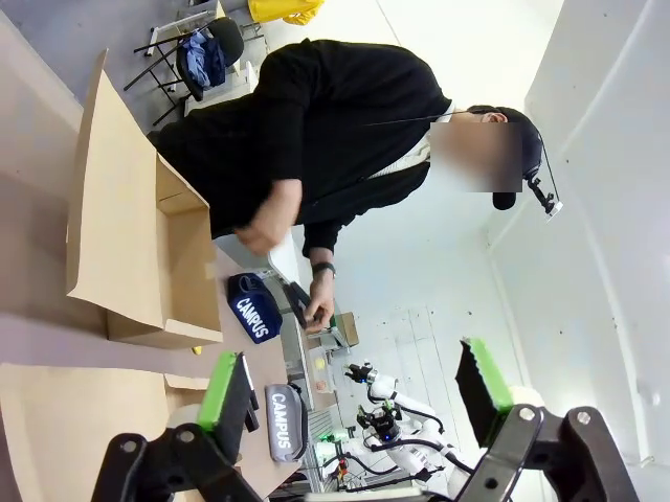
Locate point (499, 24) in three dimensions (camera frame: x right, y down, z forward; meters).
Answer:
(1.183, -1.665, 2.186)

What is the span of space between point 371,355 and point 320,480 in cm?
153.5

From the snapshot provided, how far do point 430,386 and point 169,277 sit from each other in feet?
9.666

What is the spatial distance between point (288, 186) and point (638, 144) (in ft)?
5.958

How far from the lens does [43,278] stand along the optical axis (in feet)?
1.009

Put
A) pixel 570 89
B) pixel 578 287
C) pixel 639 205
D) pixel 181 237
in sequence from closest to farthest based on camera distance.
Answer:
pixel 181 237 < pixel 639 205 < pixel 570 89 < pixel 578 287

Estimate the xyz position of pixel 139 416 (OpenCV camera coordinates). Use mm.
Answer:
(-183, 150, 302)

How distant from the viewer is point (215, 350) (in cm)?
70.7

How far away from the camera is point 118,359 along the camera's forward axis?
406mm

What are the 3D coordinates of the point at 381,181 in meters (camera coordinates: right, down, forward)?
(0.106, -0.170, 0.843)

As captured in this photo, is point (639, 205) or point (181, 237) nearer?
point (181, 237)

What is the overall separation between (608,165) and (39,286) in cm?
236.0

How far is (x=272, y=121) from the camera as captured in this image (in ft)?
2.072

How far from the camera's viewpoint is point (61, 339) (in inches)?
12.36

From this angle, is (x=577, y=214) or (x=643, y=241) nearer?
(x=643, y=241)

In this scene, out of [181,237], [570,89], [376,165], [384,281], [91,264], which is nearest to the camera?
[91,264]

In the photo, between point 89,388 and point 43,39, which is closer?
point 89,388

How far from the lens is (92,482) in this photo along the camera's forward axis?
21.7cm

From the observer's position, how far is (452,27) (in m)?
2.262

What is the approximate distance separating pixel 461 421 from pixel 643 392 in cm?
167.0

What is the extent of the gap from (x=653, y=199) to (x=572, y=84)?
3.000ft

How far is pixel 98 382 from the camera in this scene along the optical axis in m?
0.271

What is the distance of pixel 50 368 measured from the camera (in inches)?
9.05
